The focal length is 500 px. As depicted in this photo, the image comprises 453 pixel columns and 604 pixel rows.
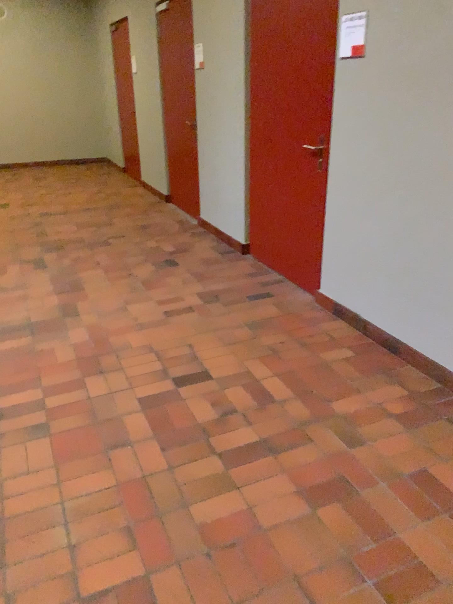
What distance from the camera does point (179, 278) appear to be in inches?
152

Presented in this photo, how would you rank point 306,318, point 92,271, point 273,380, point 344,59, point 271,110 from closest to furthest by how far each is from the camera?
point 273,380, point 344,59, point 306,318, point 271,110, point 92,271

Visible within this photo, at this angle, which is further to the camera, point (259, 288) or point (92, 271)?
point (92, 271)

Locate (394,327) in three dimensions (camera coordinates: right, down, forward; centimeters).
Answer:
(92, 18, 274)

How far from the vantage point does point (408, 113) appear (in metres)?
2.38

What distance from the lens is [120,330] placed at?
3057 millimetres

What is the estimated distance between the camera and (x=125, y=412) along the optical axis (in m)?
2.29

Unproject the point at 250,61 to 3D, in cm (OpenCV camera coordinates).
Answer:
(18, -176, 377)

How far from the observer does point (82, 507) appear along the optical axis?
1781mm

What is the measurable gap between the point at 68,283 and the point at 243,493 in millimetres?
2466

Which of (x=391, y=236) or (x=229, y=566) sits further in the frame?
(x=391, y=236)

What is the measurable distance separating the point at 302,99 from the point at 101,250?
2236mm

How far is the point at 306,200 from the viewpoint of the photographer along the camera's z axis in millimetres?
3381

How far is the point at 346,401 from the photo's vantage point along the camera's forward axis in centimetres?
236

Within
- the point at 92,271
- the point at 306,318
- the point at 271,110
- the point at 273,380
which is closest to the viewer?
the point at 273,380

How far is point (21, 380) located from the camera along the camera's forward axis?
2555 mm

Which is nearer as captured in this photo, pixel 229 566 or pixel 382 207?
pixel 229 566

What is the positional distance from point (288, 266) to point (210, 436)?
1905 millimetres

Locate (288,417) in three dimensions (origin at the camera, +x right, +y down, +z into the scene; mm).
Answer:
(280, 548, 2250)

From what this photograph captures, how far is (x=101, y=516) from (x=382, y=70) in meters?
2.36

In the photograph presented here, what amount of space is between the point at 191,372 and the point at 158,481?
2.57 feet

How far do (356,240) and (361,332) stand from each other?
0.54m

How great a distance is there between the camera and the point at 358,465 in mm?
1962
